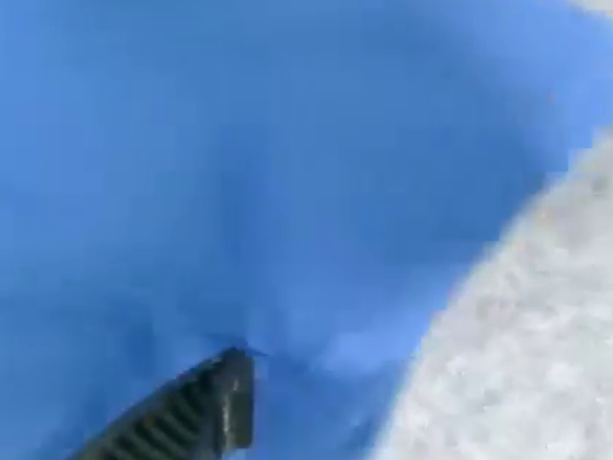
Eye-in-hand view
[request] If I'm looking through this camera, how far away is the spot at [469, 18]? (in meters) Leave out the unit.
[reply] 0.163
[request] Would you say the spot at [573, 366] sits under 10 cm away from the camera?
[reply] no
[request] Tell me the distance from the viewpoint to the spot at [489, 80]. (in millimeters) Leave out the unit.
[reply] 166
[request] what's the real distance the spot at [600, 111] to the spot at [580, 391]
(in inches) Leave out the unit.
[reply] 3.1
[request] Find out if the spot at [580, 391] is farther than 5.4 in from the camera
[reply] yes
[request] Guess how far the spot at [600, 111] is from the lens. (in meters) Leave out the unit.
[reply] 0.171
